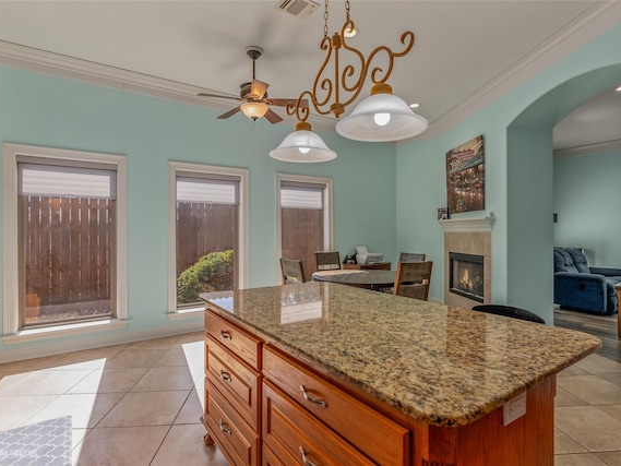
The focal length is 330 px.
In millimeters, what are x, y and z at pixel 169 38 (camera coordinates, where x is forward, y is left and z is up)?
(2868, 1243, 1714)

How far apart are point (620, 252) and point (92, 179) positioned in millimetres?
8455

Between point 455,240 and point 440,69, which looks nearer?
point 440,69

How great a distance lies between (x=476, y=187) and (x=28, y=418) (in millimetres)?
4746

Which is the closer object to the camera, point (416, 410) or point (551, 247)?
point (416, 410)

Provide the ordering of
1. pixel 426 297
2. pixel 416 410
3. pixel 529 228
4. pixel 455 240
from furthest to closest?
pixel 455 240
pixel 529 228
pixel 426 297
pixel 416 410

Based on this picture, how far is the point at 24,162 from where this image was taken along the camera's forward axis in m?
3.16

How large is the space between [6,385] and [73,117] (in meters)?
2.52

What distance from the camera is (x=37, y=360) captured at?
3.10m

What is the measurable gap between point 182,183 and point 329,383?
3661mm

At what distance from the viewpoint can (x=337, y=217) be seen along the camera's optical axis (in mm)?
5125

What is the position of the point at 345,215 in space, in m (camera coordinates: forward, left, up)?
(5.20, -0.55, 0.28)

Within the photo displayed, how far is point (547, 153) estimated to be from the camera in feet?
12.4

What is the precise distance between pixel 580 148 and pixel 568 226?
1549 mm

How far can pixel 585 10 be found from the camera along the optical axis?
2562mm

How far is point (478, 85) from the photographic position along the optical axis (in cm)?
382

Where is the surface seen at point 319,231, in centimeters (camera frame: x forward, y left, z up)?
(507, -13, 2)

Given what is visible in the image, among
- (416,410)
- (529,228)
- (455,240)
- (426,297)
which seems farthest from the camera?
(455,240)

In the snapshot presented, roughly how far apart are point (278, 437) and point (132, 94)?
385 cm

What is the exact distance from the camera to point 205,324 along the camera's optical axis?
1842mm

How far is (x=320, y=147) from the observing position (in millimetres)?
2274

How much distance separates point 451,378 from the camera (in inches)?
29.8

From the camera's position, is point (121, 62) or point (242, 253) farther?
point (242, 253)
